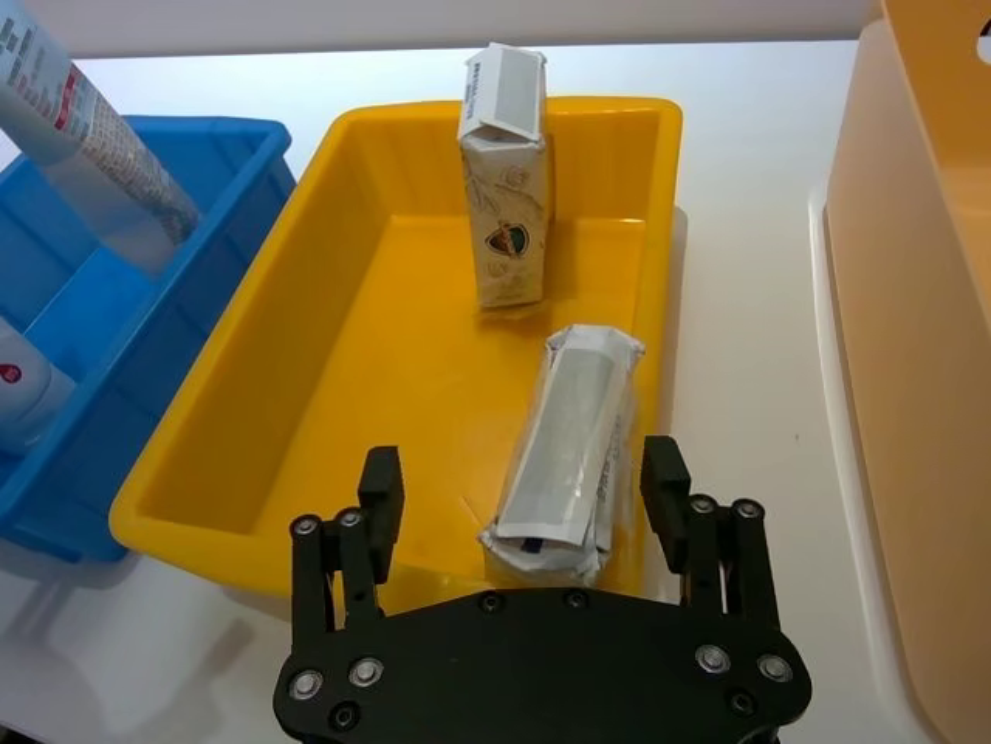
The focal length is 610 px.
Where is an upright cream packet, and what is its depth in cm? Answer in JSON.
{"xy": [508, 188], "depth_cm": 25.3}
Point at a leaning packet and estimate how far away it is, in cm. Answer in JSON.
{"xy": [573, 419], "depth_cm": 15.9}
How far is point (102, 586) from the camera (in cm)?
26.9
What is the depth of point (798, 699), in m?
0.099
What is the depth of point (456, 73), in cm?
45.3
